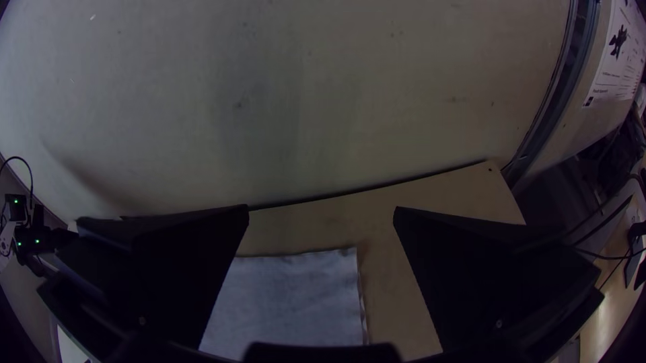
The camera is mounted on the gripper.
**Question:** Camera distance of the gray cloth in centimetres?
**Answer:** 25.7

